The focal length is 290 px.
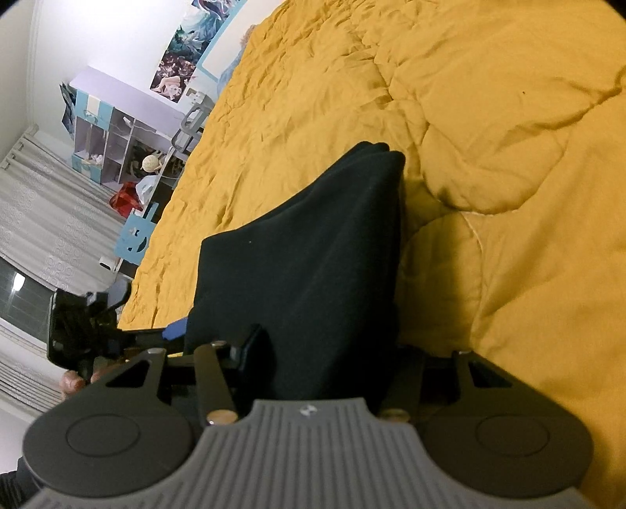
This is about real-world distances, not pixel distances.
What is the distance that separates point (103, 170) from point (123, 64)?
131.2 cm

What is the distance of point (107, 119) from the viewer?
6.178ft

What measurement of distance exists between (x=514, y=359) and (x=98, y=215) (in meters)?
3.611

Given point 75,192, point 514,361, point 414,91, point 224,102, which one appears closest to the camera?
point 514,361

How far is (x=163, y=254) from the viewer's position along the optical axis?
909 millimetres

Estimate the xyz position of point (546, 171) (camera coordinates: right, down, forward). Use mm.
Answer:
(92, -36, 84)

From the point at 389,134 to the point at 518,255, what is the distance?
5.02 inches

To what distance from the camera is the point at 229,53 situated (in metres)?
1.545

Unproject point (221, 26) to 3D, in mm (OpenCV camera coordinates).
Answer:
(-599, -1555, 1386)

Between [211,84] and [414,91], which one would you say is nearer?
[414,91]

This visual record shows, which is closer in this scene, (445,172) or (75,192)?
(445,172)

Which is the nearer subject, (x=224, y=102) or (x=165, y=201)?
(x=224, y=102)

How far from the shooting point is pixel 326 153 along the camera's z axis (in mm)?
243

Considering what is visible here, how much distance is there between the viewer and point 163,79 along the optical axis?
1.822 metres

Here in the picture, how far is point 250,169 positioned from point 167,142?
8.118 ft

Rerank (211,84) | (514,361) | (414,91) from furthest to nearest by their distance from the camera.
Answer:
1. (211,84)
2. (414,91)
3. (514,361)

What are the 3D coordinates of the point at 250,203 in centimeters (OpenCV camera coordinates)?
(-7.7, -7.6, 36.0)

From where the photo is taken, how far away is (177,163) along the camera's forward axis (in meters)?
2.229

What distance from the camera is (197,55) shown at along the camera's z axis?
5.292 ft

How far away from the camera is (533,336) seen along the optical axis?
2.89 inches

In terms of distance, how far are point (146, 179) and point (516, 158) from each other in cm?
310.3

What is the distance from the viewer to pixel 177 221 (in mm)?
968

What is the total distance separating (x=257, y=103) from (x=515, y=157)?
936 mm
